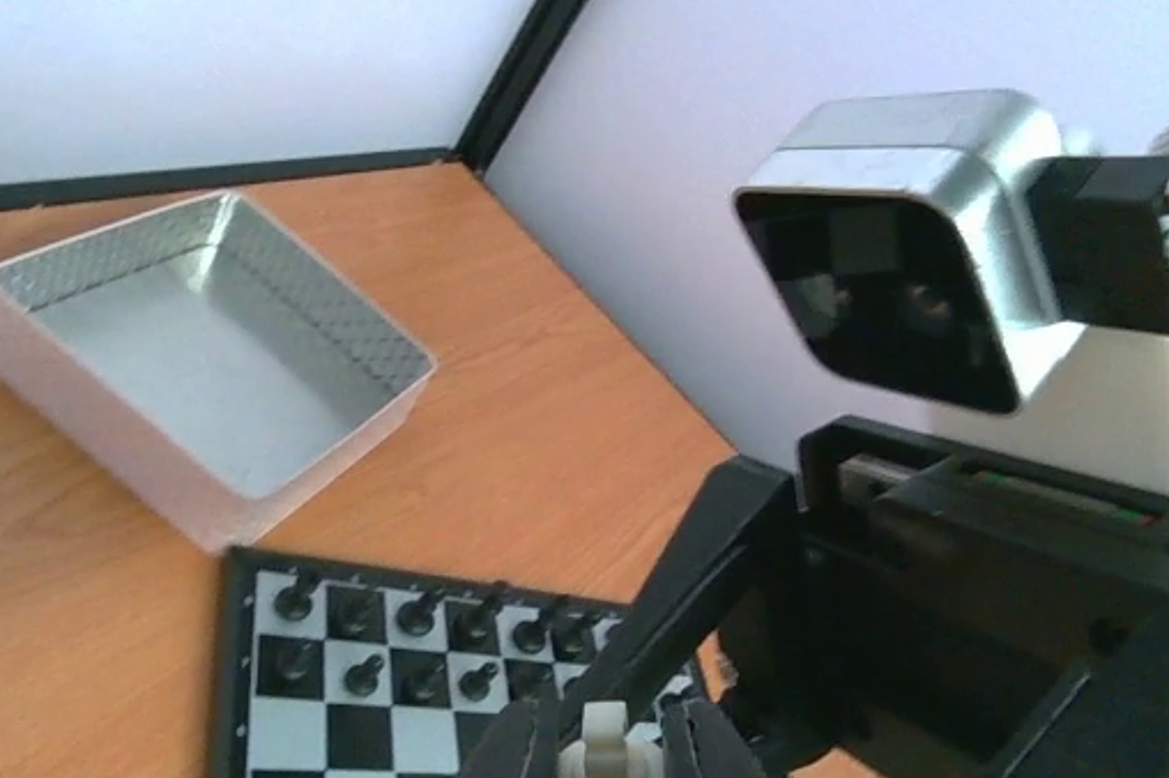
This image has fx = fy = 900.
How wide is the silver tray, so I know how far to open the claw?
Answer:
about 183 millimetres
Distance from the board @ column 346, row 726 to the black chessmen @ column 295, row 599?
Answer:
about 64 millimetres
